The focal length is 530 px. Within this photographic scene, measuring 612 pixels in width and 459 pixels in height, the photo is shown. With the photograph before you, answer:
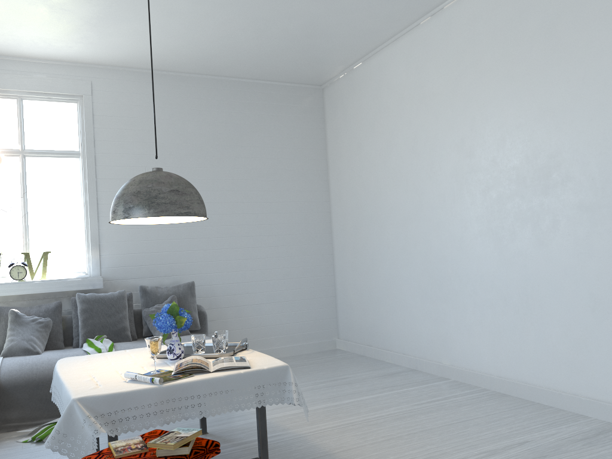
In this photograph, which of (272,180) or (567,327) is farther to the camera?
(272,180)

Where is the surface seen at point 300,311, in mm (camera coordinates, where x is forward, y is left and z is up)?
(7160, 69, -980)

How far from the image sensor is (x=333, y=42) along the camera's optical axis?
19.4ft

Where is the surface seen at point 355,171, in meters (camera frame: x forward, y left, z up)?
(6.79, -0.63, 0.86)

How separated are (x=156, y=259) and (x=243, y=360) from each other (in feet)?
12.0

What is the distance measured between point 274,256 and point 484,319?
3.03 metres

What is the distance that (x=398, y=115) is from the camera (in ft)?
19.4

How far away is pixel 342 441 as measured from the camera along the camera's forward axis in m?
3.72

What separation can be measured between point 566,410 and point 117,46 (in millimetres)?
5517

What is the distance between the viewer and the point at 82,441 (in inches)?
98.4

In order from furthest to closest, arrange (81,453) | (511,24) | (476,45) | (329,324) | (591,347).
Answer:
1. (329,324)
2. (476,45)
3. (511,24)
4. (591,347)
5. (81,453)

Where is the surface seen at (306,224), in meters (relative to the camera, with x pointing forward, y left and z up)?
(7.27, 0.00, 0.20)

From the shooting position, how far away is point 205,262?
6629mm

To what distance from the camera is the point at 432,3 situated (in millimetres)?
5142

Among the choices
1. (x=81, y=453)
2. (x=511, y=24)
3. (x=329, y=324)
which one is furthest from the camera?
(x=329, y=324)

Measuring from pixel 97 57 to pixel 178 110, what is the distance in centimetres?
108

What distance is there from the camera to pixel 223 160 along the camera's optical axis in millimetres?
6801

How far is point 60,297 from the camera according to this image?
5.90 m

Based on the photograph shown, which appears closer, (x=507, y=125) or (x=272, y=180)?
(x=507, y=125)

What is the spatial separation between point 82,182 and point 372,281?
362 centimetres

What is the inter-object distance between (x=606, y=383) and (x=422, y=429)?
4.46 ft

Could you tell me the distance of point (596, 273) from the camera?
151 inches

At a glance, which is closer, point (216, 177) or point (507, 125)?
point (507, 125)
